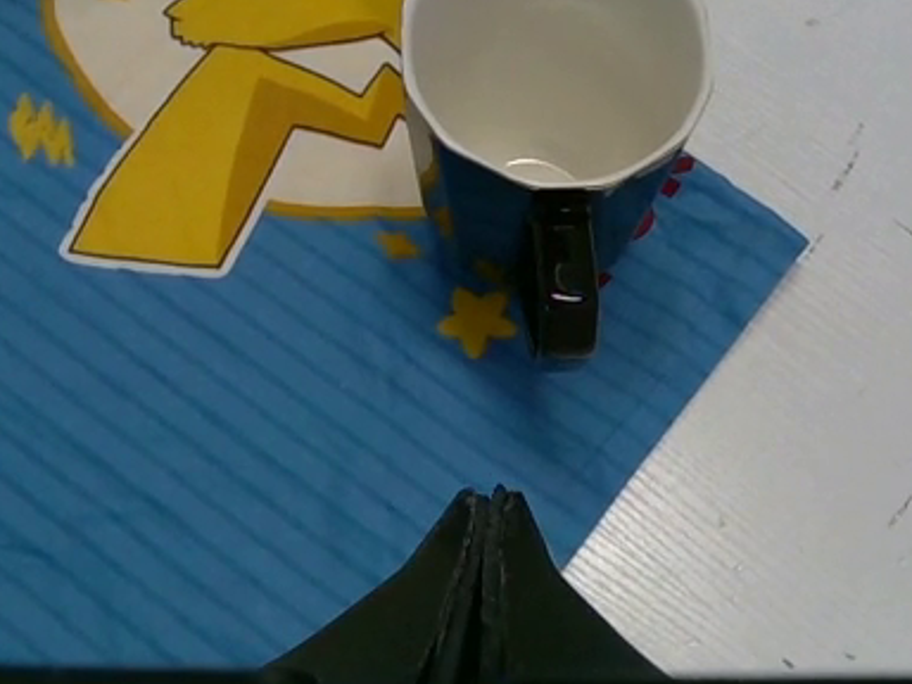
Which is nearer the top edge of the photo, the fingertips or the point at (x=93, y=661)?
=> The fingertips.
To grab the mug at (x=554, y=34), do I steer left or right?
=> Right.
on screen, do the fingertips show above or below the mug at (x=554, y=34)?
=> Below.
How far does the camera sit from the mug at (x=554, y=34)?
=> 10.8 inches.
